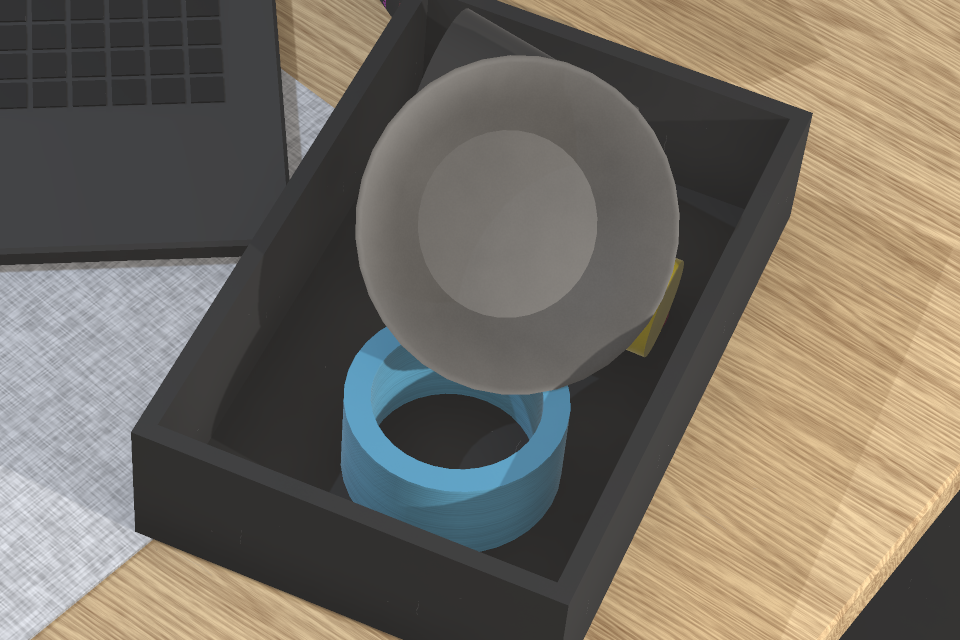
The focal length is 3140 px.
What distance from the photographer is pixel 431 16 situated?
1505 millimetres

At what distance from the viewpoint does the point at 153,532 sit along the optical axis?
1.376 meters

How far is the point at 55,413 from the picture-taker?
4.654ft

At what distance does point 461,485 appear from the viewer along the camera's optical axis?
134.6 cm

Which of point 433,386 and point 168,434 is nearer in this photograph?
point 168,434

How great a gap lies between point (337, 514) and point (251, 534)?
0.185 feet

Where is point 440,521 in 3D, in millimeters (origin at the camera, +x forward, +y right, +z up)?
(1362, -17, -87)

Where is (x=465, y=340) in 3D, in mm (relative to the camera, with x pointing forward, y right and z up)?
(1377, -6, -9)

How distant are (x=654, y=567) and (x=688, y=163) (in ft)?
0.721

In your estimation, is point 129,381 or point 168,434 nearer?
point 168,434

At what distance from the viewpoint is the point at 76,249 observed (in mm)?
1464

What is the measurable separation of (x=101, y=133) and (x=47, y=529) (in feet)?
0.727

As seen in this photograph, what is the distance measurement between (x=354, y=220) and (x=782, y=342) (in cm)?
21.1

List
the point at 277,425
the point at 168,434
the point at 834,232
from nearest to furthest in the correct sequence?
the point at 168,434
the point at 277,425
the point at 834,232

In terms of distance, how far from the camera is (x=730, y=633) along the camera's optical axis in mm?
1371

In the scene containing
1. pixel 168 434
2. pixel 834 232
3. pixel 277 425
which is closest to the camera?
pixel 168 434

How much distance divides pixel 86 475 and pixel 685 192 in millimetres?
327

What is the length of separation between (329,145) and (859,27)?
1.054 feet

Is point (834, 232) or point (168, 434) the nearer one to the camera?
point (168, 434)

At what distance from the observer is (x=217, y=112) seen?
1.519 m

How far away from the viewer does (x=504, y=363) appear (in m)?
1.379

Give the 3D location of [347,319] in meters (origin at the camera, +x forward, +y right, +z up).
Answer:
(1.458, -0.062, 0.000)

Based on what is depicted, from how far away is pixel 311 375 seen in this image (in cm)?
143.7
